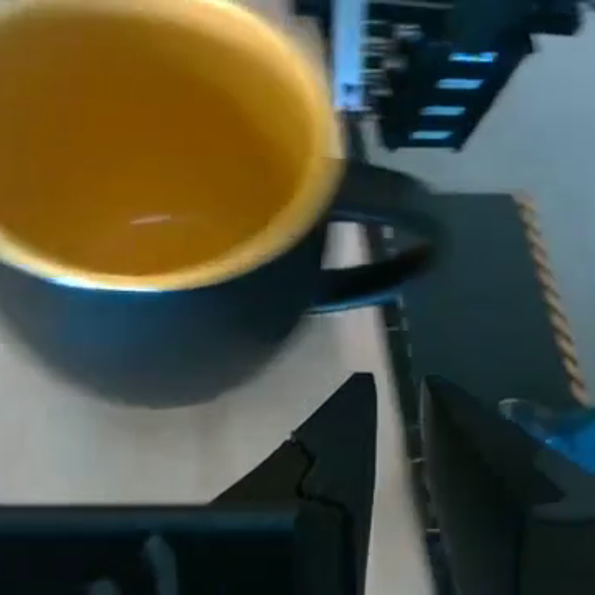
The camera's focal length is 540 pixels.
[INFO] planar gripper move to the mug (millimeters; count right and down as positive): [-74, -64]
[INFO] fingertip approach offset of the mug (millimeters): 53
